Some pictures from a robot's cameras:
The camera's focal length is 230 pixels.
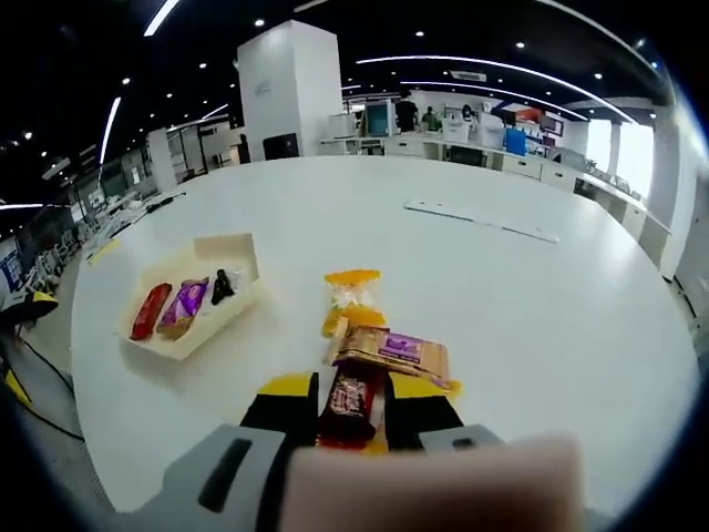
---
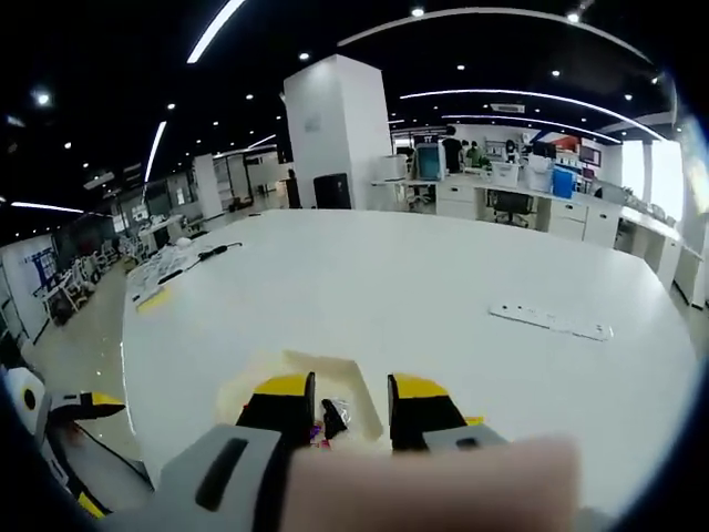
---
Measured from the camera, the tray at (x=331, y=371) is 29.0 cm away.
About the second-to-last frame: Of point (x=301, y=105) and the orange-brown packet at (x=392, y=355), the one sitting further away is point (x=301, y=105).
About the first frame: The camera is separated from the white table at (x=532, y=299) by 19.2 cm.
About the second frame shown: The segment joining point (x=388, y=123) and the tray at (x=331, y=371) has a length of 358.2 cm.
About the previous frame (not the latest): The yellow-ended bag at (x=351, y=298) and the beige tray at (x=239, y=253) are 17.7 cm apart.
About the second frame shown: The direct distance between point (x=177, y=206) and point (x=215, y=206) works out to 117.1 cm.
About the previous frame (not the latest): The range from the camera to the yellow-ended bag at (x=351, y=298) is 19.6 cm.
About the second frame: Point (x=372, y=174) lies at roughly 291.3 cm from the camera.
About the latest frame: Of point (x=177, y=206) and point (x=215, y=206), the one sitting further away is point (x=215, y=206).
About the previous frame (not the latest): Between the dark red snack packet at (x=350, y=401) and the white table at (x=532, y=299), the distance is 20.9 cm.
